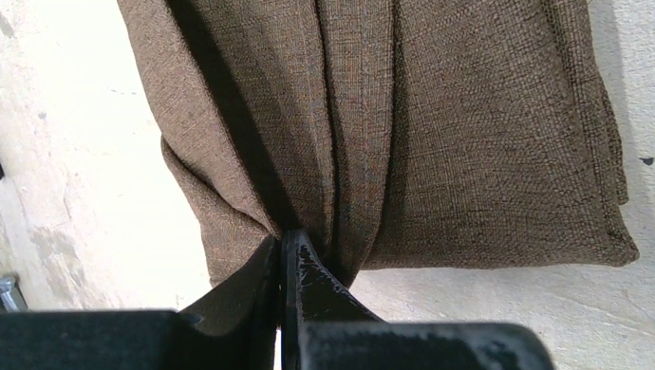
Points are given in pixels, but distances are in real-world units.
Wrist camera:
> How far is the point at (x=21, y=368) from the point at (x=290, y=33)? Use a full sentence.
The point at (x=21, y=368) and the point at (x=290, y=33) sit about 11.8 centimeters from each other.
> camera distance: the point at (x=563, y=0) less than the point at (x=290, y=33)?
yes
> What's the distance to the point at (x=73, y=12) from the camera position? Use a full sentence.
From where the picture was taken, the point at (x=73, y=12) is about 21.0 centimeters away.
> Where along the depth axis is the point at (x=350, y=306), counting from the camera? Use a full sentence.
The camera sees the point at (x=350, y=306) at a depth of 8.3 centimeters.
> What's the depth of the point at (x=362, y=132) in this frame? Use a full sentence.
The distance from the camera to the point at (x=362, y=132) is 12.8 centimeters.
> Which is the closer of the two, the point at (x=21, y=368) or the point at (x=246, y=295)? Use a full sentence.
Looking at the point at (x=21, y=368) and the point at (x=246, y=295), what sits nearer the lens is the point at (x=21, y=368).
